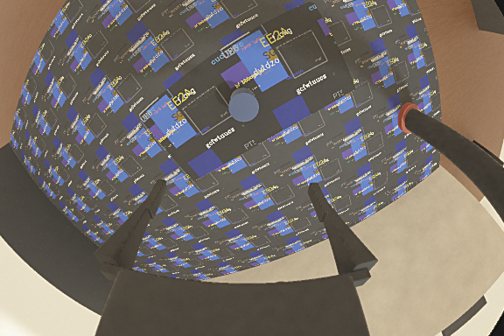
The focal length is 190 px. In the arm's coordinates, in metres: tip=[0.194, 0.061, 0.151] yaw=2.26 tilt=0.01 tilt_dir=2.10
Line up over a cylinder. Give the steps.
Cylinder: pixel (243, 105)
Where the gripper would land: (237, 108)
Offset right in the picture ≈ 0.010 m
Offset up in the picture ≈ 0.007 m
Picture right, in the arm's axes = (cos(yaw), sin(yaw)) = (cos(2.26), sin(2.26)) = (-0.636, 0.772)
Picture up, in the arm's axes = (-sin(yaw), cos(yaw)) = (-0.772, -0.636)
Move = offset right * picture right + offset up * picture up = 0.010 * (-0.636, 0.772) + 0.007 * (-0.772, -0.636) = (-0.012, 0.003) m
New position = tip + move = (0.194, 0.061) + (-0.012, 0.003) = (0.182, 0.064) m
Length of the move = sqrt((-0.012)^2 + 0.003^2) = 0.012 m
Lined up to begin with (within 0.02 m)? 0.012 < 0.02, so yes
